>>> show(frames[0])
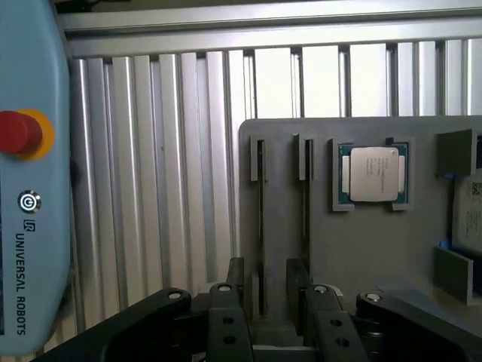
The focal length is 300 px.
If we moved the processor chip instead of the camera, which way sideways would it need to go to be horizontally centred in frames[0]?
Left.
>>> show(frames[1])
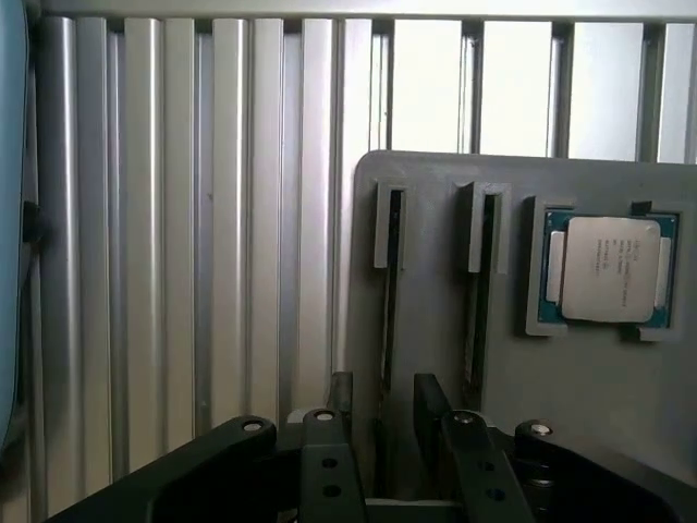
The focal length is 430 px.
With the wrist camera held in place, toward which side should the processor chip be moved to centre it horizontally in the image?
Left.
